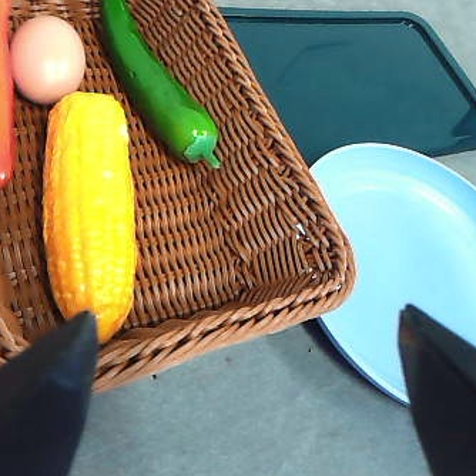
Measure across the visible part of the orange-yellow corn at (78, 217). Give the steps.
True span ≈ 4.4 cm
Edge pixels: (43, 217), (134, 217)
Span in pixels = 134 - 43 = 91 px
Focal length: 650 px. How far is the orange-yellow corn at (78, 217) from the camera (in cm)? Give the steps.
Distance from the camera = focal length * true span / span in pixels = 650 * 4.4 / 91 = 31.4 cm
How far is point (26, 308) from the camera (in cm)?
31.6
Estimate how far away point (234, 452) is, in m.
0.328
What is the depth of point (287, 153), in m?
0.380
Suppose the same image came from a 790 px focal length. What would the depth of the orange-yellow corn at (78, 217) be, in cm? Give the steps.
Distance from the camera = focal length * true span / span in pixels = 790 * 4.4 / 91 = 38.2 cm
